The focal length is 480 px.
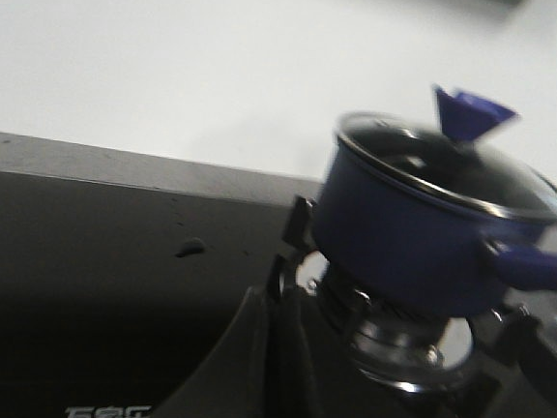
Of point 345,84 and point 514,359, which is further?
point 345,84

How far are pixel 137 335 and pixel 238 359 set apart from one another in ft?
0.89

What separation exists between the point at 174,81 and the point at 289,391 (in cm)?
50.0

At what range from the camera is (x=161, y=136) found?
0.57m

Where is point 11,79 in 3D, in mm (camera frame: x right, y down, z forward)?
(-279, -135, 497)

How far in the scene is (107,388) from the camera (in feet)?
0.94

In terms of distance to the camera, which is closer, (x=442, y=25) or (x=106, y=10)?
(x=106, y=10)

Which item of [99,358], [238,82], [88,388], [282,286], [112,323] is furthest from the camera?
[238,82]

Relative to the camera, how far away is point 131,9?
485 millimetres

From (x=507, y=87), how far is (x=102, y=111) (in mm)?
513

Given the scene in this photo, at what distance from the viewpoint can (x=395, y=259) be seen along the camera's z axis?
0.983 ft

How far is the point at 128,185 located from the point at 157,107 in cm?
10.7

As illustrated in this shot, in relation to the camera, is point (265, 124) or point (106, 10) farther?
point (265, 124)

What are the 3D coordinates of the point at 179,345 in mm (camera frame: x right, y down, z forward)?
(-67, 93, 330)

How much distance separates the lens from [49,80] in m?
0.51

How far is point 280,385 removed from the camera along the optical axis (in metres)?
0.09

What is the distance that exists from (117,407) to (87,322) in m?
0.07

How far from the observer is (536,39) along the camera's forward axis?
0.60 metres

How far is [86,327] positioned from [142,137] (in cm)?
29.1

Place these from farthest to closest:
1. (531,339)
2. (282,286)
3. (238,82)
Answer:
1. (238,82)
2. (531,339)
3. (282,286)

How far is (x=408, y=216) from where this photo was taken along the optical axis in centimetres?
28.5

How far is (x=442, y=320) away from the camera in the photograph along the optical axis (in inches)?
13.85

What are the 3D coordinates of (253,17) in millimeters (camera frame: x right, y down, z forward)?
(-27, -210, 515)
